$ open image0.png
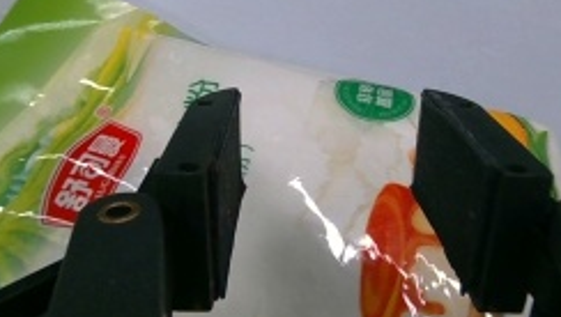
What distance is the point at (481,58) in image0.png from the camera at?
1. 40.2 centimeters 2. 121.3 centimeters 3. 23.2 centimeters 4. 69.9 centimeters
3

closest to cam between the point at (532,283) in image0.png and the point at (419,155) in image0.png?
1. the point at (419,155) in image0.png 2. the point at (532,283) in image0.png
2

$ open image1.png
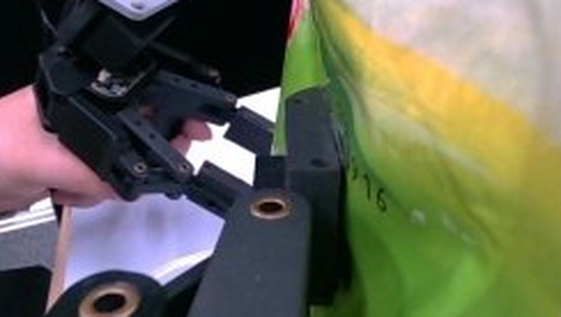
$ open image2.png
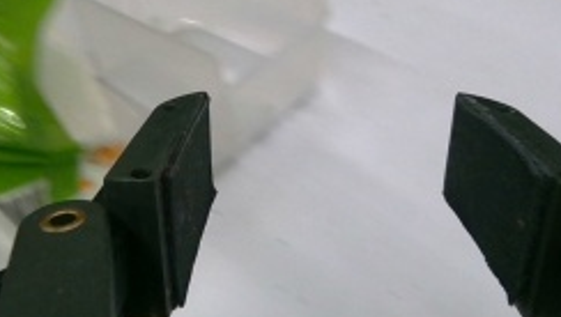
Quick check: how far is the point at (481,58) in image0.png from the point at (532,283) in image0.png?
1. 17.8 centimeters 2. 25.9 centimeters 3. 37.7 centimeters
1

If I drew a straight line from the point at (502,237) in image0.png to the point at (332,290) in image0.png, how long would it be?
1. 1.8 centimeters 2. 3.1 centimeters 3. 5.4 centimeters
3

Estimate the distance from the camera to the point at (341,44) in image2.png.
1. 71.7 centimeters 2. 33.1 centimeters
2

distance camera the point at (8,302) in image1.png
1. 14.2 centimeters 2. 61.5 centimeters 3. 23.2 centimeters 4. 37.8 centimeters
4

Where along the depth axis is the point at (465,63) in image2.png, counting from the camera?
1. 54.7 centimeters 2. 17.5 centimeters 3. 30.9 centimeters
3

